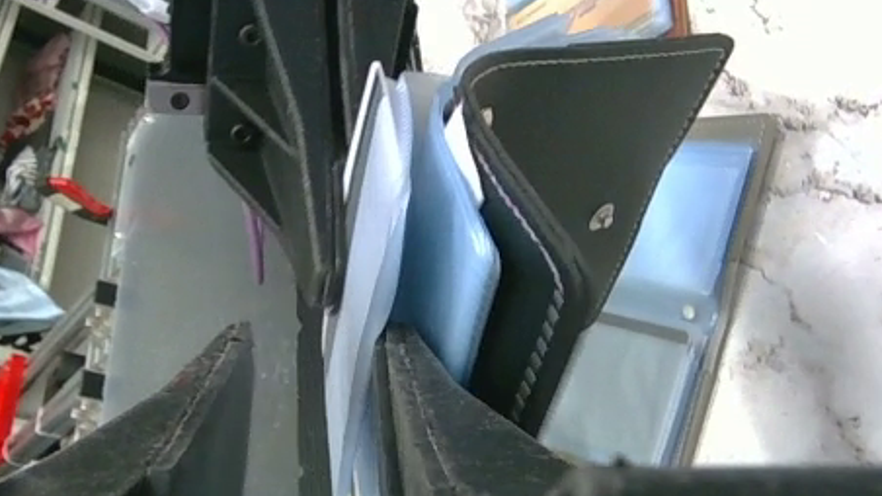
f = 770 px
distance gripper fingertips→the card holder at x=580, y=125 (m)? 0.075 metres
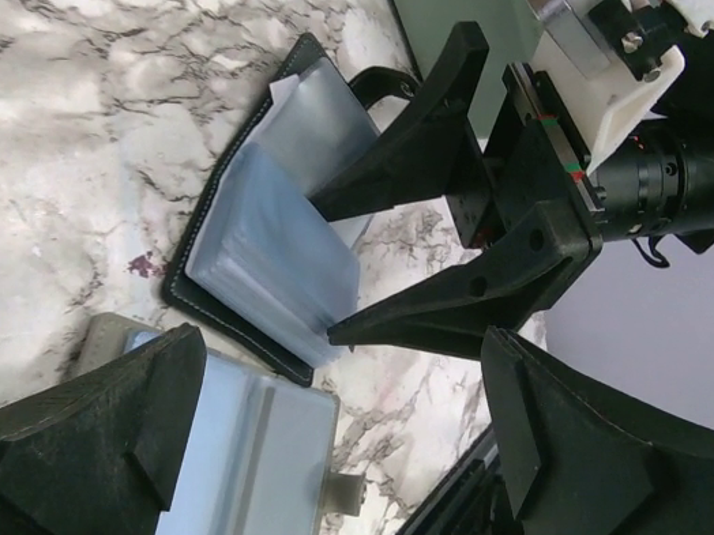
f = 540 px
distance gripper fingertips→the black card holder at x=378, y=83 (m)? 0.218 metres
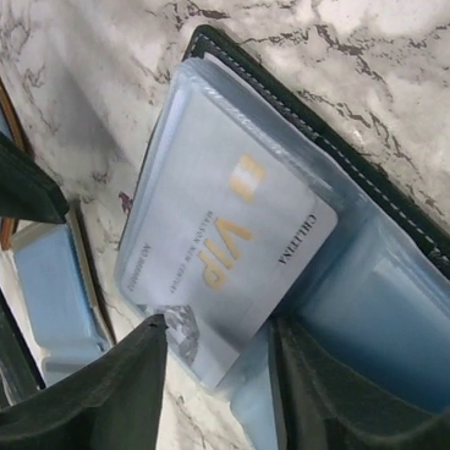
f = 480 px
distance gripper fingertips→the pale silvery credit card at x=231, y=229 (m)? 0.032 metres
